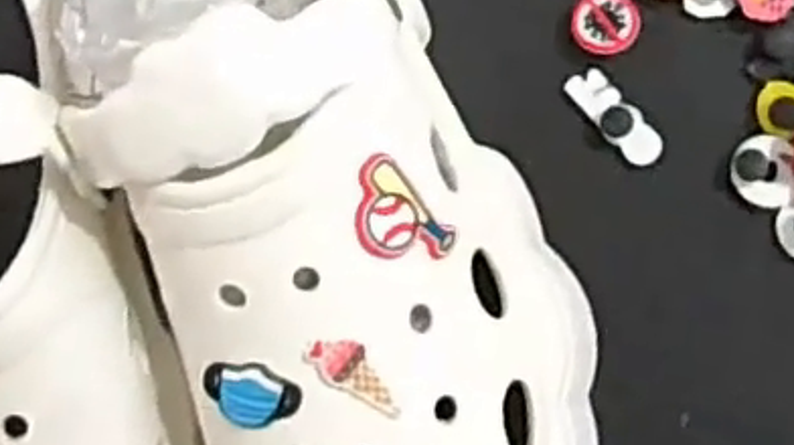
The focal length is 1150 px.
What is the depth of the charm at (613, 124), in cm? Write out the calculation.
Edge pixels: (570, 75), (656, 164)
Physical size: about 4.5 cm
Size in the image = sqrt((656 - 570)^2 + (164 - 75)^2) = 124 px
Depth = focal length * physical size / size in the image = 1150 * 4.5 / 124 = 41.7 cm
